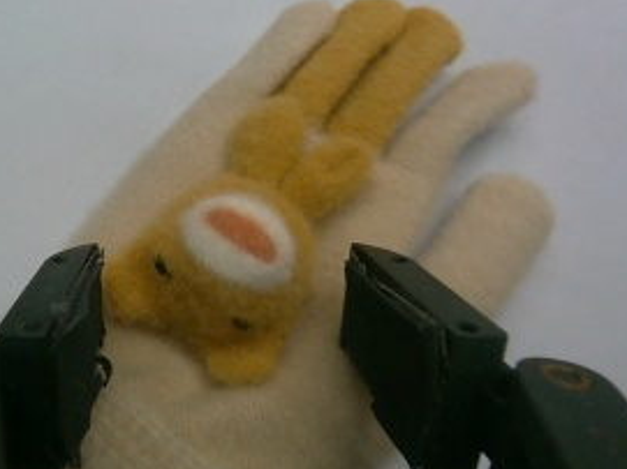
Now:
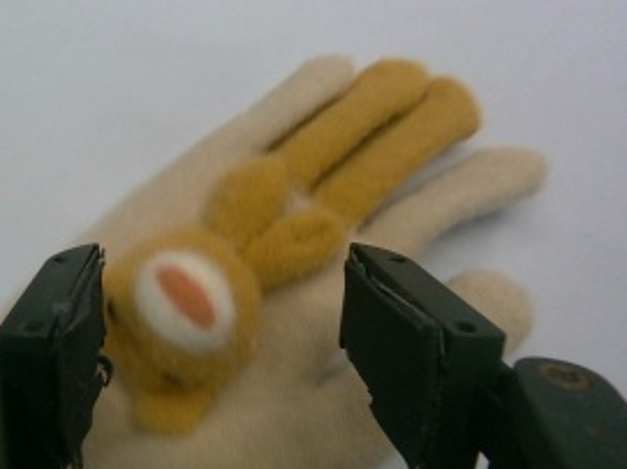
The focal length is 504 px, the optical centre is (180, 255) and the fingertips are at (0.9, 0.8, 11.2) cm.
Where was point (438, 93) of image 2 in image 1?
[418, 22]
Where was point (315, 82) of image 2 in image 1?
[302, 26]
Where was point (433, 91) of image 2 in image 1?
[413, 20]
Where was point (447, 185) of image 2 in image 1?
[452, 103]
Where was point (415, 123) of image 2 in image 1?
[406, 50]
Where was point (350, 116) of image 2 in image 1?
[345, 52]
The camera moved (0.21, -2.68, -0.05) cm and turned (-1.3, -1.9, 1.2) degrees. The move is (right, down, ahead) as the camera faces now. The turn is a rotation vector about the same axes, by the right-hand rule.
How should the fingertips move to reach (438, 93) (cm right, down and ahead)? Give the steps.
In image 1: (418, 22)
Lens distortion: small
Corrected for the turn = (418, 22) rotated by (1.3, 1.9, -1.2) degrees = (436, -1)
Parallax in y = -1 - 93 = -94 px
Pixels from centre = -1 - 255 = -256 px
Depth = (focal length · move down - pixels from centre · move ahead) / parallax = (504 · (-2.68) - (-256) · (-0.05)) / (-94) = (-1350.72 - 12.8) / (-94) = -1363.52 / (-94) = 14.5 cm
Right of the camera = (x - centre x) · depth / focal length = (438 - 180) · 14.5 / 504 = 7.4 cm
Down from the camera = (y - centre y) · depth / focal length = (93 - 255) · 14.5 / 504 = -4.7 cm
From the fingertips = (right, down, depth) - fingertips = (7.4, -4.7, 14.5) - (0.9, 0.8, 11.2) = (6.5, -5.5, 3.3) cm
Is that point where the fingertips would close? no
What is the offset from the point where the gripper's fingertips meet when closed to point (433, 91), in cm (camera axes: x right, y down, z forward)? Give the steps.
In image 1: (413, 20)
Lens distortion: small
Corrected for the turn = (413, 20) rotated by (1.3, 1.9, -1.2) degrees = (431, -3)
Parallax in y = -3 - 91 = -94 px
Pixels from centre = -3 - 255 = -258 px
Depth = (focal length · move down - pixels from centre · move ahead) / parallax = (504 · (-2.68) - (-258) · (-0.05)) / (-94) = (-1350.72 - 12.9) / (-94) = -1363.62 / (-94) = 14.5 cm
Right of the camera = (x - centre x) · depth / focal length = (433 - 180) · 14.5 / 504 = 7.3 cm
Down from the camera = (y - centre y) · depth / focal length = (91 - 255) · 14.5 / 504 = -4.7 cm
From the fingertips = (right, down, depth) - fingertips = (7.3, -4.7, 14.5) - (0.9, 0.8, 11.2) = (6.4, -5.5, 3.3) cm
Is that point where the fingertips would close? no
